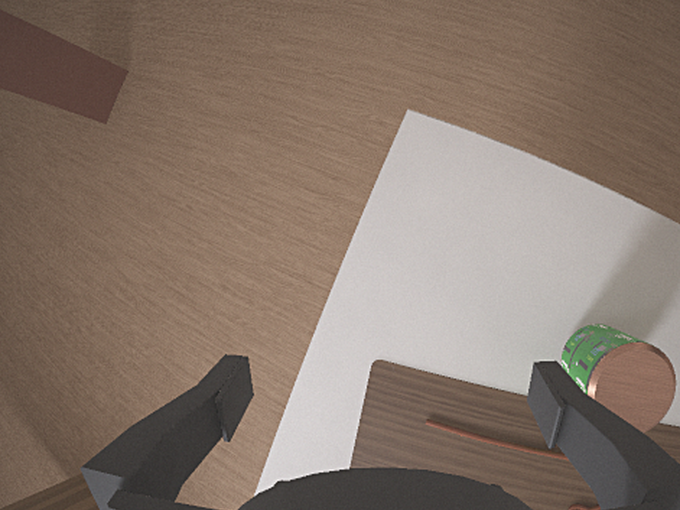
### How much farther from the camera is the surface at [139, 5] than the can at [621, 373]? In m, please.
1.44 metres

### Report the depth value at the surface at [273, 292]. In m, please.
1.33 metres

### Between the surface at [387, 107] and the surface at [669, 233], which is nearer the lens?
The surface at [669, 233]

